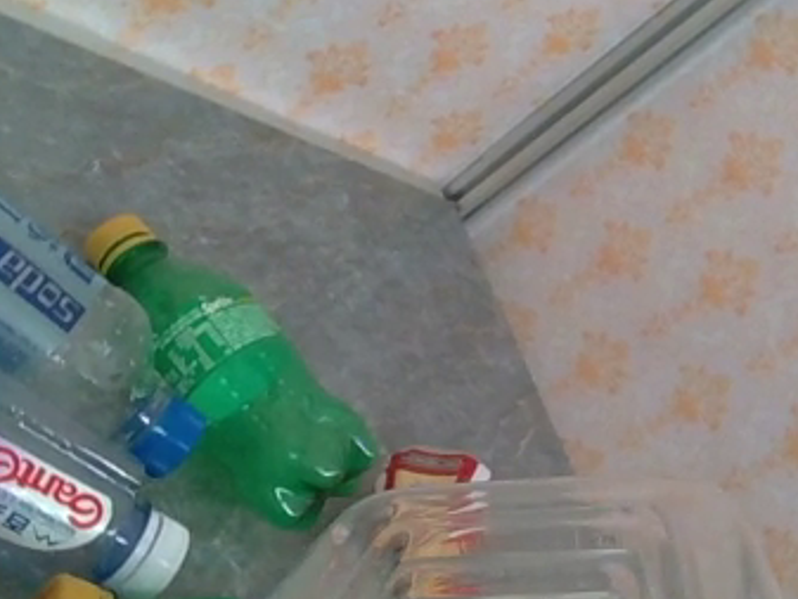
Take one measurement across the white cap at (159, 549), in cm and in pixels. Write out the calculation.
Physical size ≈ 3.2 cm
Edges: (127, 598), (178, 521)
Size in pixels = √((178 - 127)² + (598 - 521)²) = 92 px
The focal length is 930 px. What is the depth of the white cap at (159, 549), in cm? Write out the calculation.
Depth = focal length · physical size / size in pixels = 930 · 3.2 / 92 = 32.3 cm
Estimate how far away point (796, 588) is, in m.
0.68
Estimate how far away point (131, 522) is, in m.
0.32
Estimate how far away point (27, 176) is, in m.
0.43
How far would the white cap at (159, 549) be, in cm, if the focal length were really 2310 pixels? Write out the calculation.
Depth = focal length · physical size / size in pixels = 2310 · 3.2 / 92 = 80.3 cm
